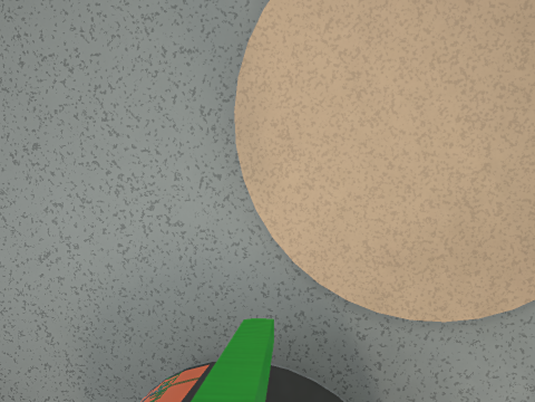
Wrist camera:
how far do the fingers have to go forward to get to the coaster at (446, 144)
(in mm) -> approximately 26 millimetres
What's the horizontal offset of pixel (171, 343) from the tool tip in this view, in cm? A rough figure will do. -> left: 7 centimetres
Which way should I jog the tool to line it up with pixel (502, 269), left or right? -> right
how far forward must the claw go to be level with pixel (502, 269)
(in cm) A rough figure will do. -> approximately 2 centimetres
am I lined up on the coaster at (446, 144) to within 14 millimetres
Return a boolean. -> false
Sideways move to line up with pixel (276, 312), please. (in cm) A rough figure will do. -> left: 3 centimetres
